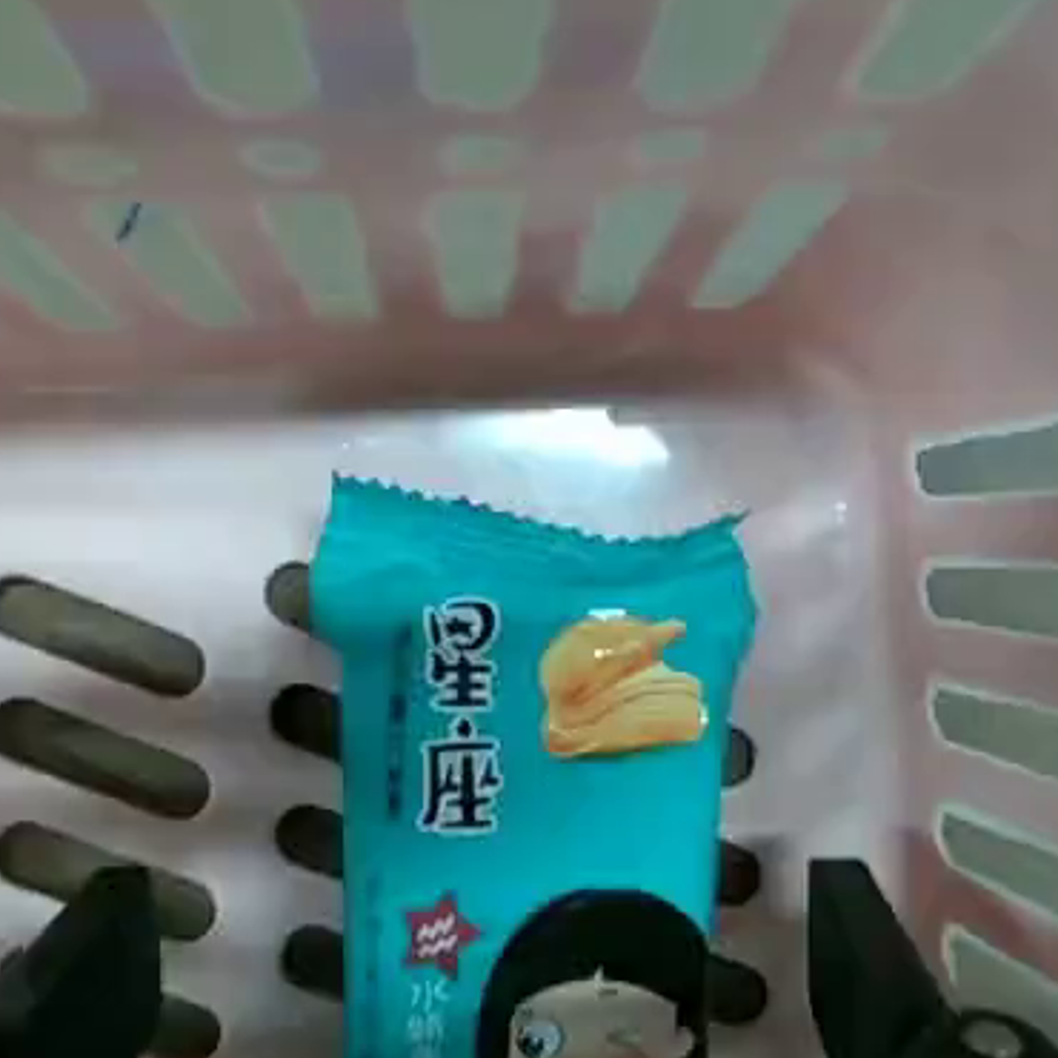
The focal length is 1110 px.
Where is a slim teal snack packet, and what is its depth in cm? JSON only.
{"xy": [524, 853], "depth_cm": 13.1}
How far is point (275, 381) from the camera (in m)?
0.163
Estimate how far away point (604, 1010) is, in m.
0.131
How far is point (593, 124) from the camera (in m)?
0.091
